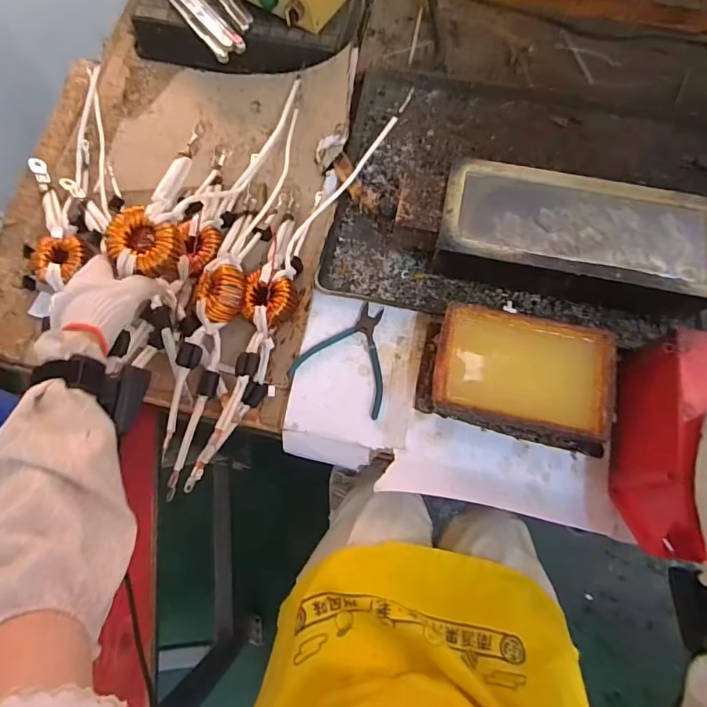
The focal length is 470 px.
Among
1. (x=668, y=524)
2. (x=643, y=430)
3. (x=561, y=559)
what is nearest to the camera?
(x=668, y=524)

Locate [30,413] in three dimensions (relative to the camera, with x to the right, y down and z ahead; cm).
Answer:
(-27.2, 5.0, 39.6)

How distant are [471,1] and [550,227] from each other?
511mm

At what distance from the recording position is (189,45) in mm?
766

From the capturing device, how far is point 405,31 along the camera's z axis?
2.671 feet

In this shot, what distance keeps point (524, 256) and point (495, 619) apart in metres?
0.428

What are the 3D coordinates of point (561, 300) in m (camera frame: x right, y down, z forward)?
(0.280, -0.071, 0.633)

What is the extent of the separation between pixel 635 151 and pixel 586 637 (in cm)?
114.7

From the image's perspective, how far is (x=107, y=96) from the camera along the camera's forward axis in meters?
0.781

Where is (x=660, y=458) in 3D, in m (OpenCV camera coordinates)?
(0.319, 0.110, 0.489)

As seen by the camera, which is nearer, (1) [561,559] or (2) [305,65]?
(2) [305,65]

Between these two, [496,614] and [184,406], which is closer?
[496,614]

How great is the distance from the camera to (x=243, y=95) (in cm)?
77.7

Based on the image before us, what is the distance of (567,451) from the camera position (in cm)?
58.0

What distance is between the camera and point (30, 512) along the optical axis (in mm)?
338

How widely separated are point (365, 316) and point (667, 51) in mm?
724

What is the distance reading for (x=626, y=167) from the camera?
682 mm

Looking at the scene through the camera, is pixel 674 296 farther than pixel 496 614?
Yes

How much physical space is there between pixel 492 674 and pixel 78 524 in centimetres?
44.8

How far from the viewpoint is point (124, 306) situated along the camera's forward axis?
50.0 centimetres

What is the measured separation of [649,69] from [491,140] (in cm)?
33.2

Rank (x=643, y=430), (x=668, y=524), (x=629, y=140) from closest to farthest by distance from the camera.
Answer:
(x=668, y=524) → (x=643, y=430) → (x=629, y=140)

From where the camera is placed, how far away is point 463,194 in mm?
594
